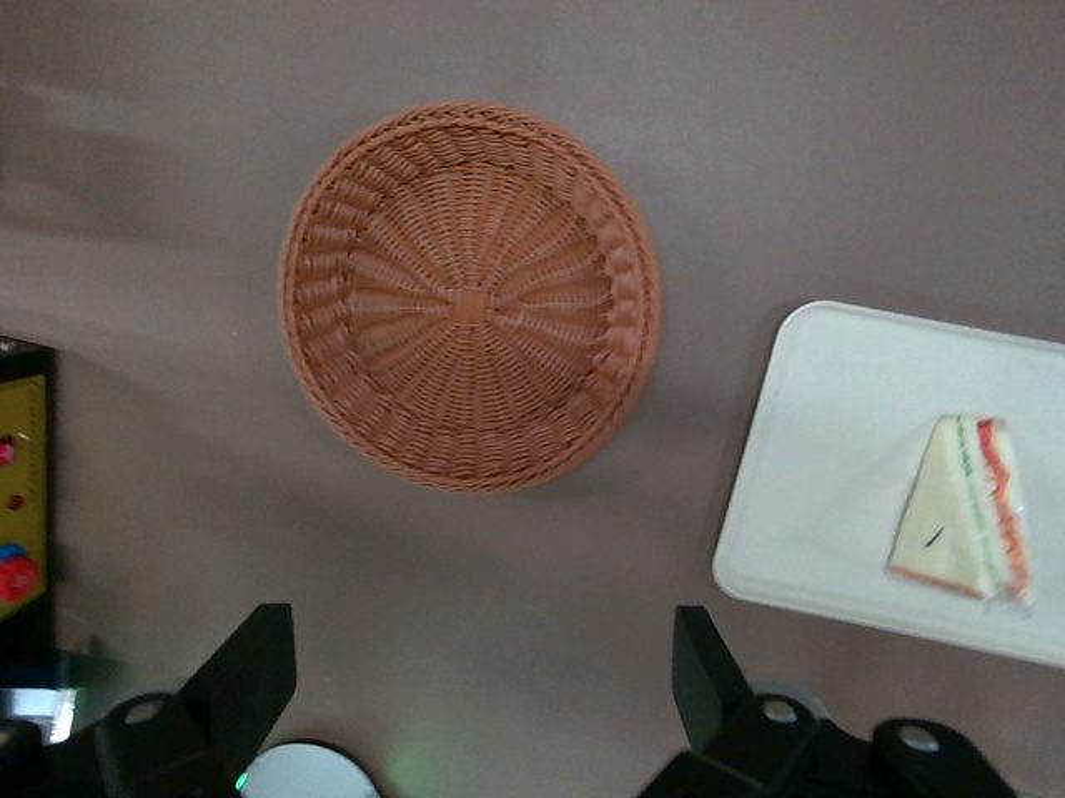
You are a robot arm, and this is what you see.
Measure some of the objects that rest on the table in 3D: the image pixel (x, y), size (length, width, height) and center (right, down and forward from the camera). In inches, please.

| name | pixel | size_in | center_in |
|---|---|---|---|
| brown wicker basket | [471, 295] | [11.1, 11.1, 2.4] | [-1.8, -2.8, 20.1] |

